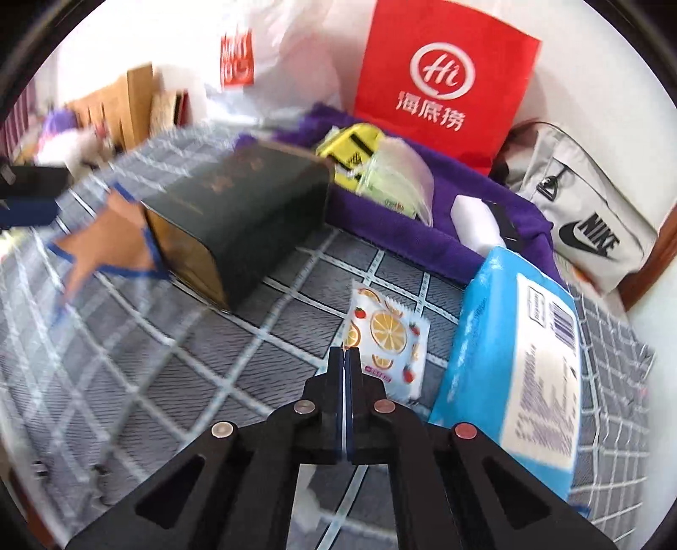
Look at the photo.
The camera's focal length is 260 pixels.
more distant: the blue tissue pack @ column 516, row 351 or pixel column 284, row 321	pixel column 284, row 321
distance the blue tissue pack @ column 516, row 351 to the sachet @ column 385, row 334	81mm
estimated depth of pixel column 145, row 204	119mm
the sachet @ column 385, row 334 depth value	161mm
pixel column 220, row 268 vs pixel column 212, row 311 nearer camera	pixel column 220, row 268
